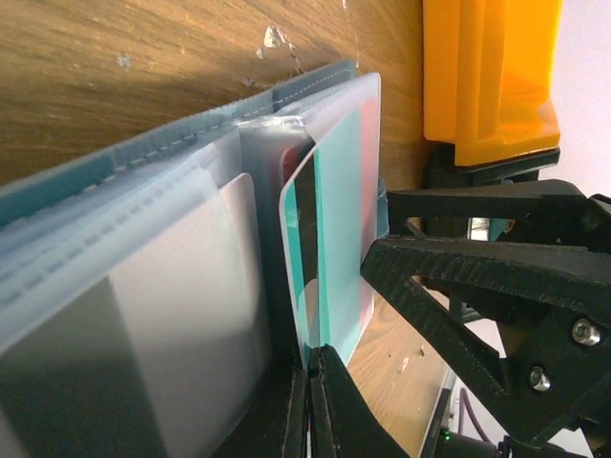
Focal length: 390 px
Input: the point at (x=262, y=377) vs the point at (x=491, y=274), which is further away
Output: The point at (x=491, y=274), by depth.
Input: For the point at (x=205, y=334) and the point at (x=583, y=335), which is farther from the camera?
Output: The point at (x=583, y=335).
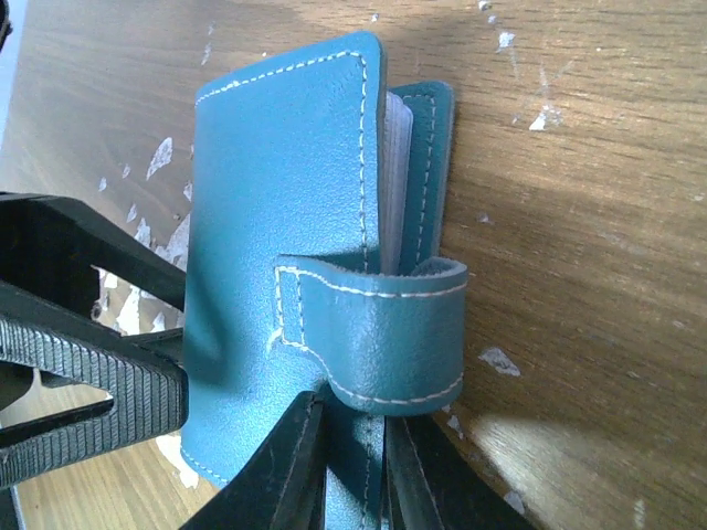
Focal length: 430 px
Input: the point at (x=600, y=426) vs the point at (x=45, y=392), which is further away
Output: The point at (x=45, y=392), by depth.
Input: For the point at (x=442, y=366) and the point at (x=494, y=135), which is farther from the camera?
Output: The point at (x=494, y=135).
